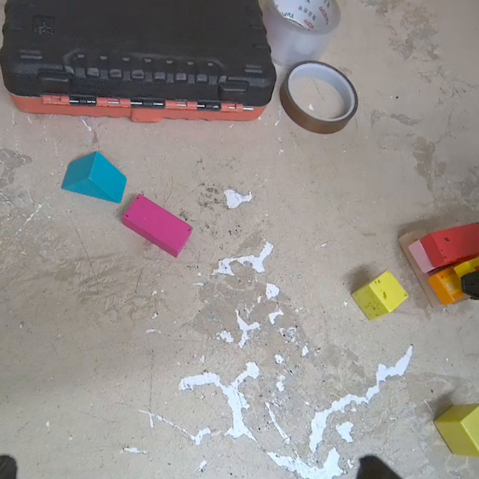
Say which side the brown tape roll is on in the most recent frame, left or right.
right
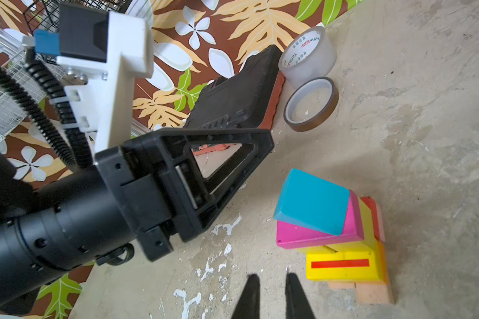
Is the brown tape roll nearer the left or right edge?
right
